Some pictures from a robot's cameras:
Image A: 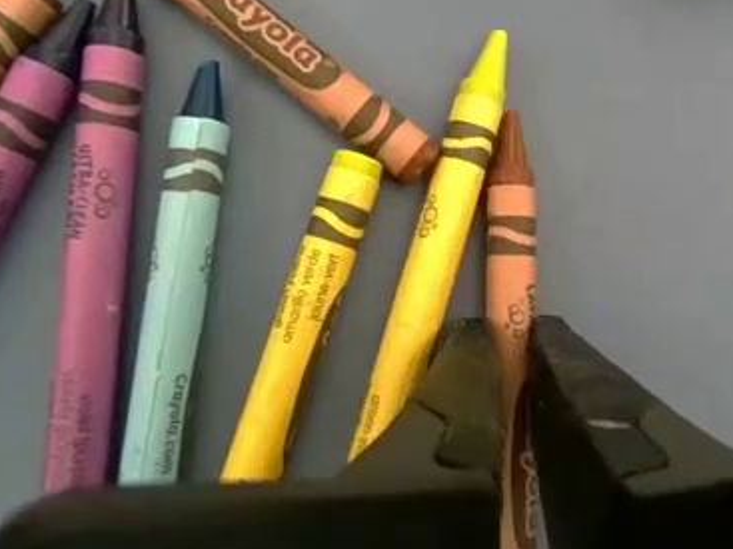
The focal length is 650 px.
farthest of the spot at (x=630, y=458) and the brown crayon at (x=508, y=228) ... The brown crayon at (x=508, y=228).
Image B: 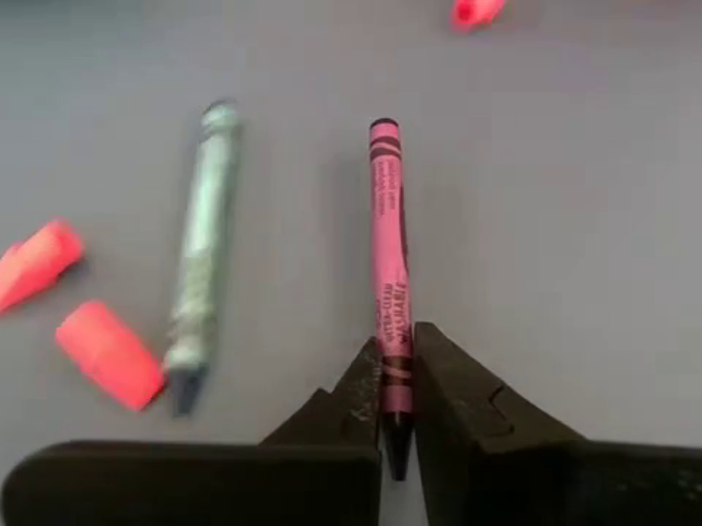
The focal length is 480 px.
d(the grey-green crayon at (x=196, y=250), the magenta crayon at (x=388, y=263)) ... 5.1cm.
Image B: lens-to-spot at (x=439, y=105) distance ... 15.8cm.
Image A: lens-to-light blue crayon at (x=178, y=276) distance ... 9.9cm.
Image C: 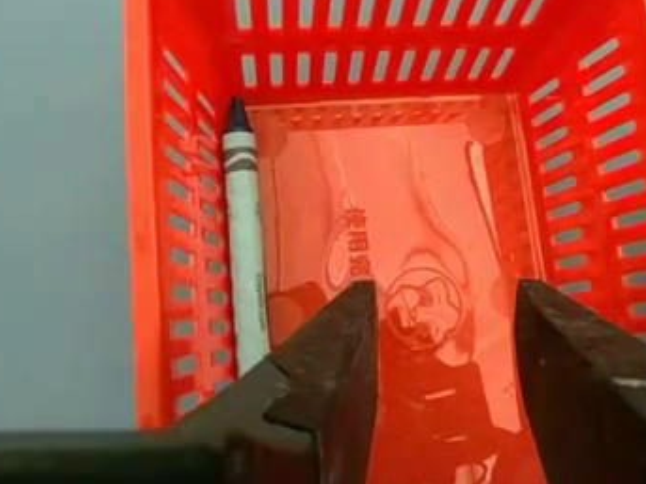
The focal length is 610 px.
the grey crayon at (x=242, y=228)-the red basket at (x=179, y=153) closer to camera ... The red basket.
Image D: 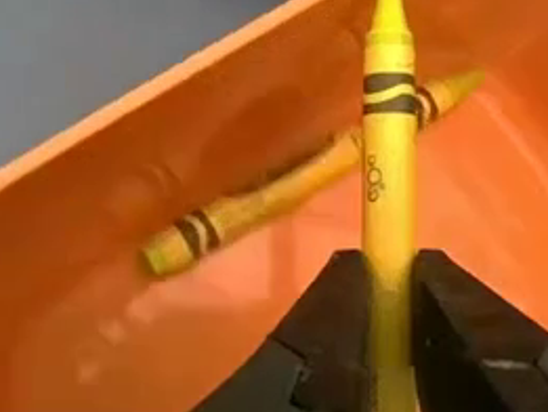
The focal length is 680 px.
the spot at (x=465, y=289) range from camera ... 8.5cm.
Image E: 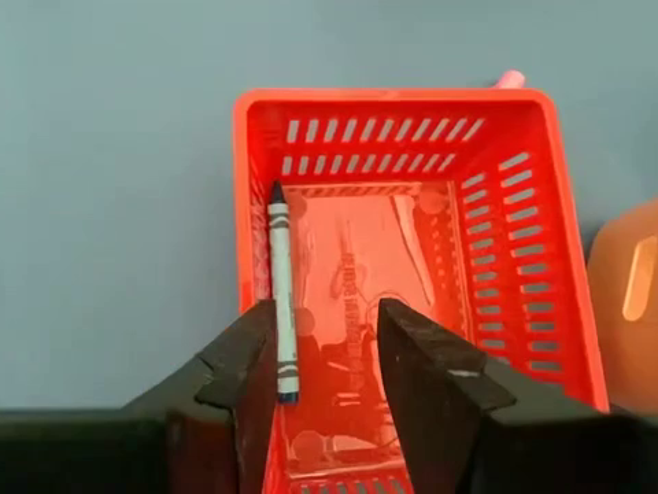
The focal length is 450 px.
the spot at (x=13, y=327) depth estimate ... 16.9cm.
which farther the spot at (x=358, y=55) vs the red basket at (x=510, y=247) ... The spot at (x=358, y=55).
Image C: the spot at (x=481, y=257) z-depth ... 17.2cm.
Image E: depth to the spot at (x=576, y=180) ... 22.8cm.
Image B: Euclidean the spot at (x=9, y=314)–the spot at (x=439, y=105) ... 13.9cm.
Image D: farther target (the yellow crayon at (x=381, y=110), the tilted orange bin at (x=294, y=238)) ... The tilted orange bin.
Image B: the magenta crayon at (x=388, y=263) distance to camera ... 11.2cm.
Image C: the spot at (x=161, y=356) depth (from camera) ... 11.0cm.
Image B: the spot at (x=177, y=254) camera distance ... 12.5cm.
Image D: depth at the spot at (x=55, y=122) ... 14.8cm.
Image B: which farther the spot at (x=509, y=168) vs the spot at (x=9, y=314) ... The spot at (x=509, y=168).
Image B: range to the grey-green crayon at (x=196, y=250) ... 12.4cm.
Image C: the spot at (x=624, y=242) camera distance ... 14.0cm.
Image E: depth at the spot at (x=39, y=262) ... 17.5cm.
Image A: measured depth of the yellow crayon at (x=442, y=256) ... 10.3cm.
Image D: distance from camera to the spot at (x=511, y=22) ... 15.1cm.
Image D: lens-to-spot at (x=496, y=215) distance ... 16.8cm.
